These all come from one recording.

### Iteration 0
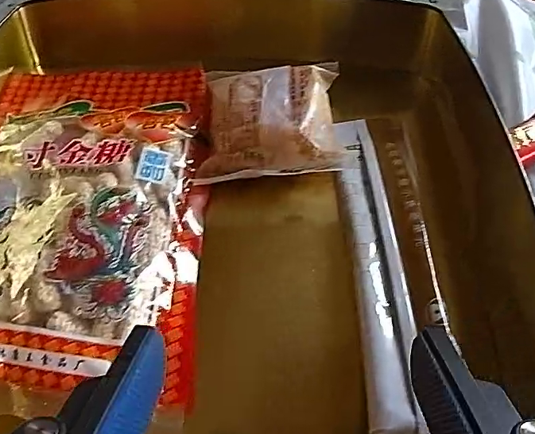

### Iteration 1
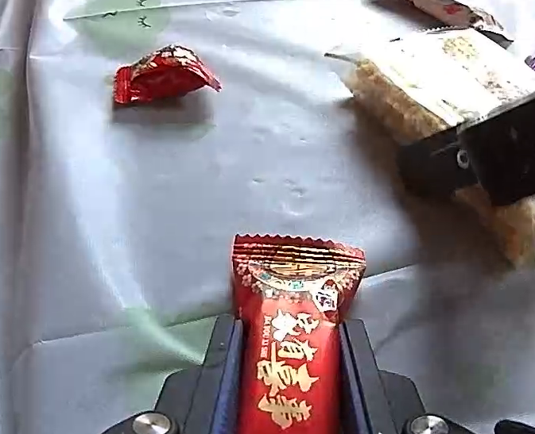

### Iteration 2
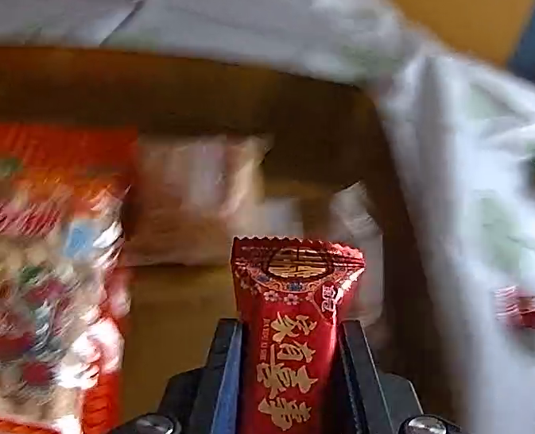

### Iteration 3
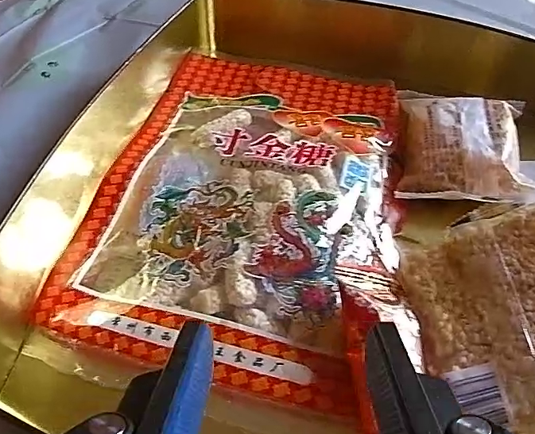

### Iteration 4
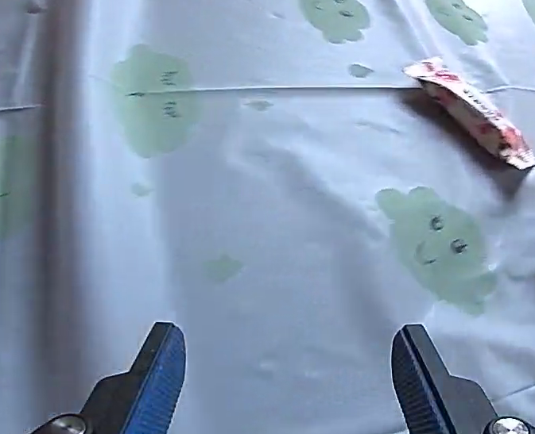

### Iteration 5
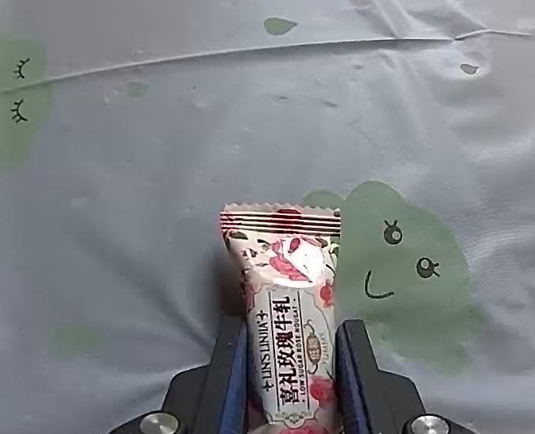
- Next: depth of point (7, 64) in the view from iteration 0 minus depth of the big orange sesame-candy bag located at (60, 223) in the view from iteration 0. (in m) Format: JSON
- {"result_m": 0.07}
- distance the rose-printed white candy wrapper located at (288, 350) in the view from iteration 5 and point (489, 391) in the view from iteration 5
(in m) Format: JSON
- {"result_m": 0.06}
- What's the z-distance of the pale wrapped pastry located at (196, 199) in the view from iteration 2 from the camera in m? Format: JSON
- {"result_m": 0.23}
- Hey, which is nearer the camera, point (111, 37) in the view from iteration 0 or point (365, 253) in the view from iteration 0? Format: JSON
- {"result": "point (365, 253) in the view from iteration 0"}
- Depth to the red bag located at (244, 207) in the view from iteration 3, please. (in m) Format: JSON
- {"result_m": 0.21}
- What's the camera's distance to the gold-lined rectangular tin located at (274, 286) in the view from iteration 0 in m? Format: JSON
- {"result_m": 0.20}
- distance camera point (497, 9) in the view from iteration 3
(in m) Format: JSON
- {"result_m": 0.38}
